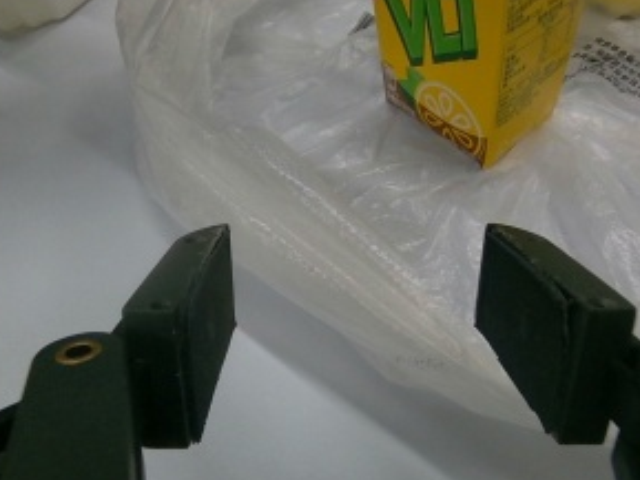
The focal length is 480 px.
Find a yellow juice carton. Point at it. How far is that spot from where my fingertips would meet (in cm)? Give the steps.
Where the fingertips would meet: pixel (367, 273), depth ≈ 11.2 cm
Yellow juice carton: pixel (475, 34), depth ≈ 15.3 cm
Ahead = object depth - fingertip depth = 15.3 - 11.2 = 4.1 cm
Right of the fingertips ≈ 3.8 cm
Down from the fingertips ≈ -7.4 cm
Distance = √(ahead² + right² + down²) = √(4.1² + 3.8² + (-7.4)²) = 9.3 cm
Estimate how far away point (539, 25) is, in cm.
14.9
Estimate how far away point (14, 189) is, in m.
0.26
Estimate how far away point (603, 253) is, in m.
0.17
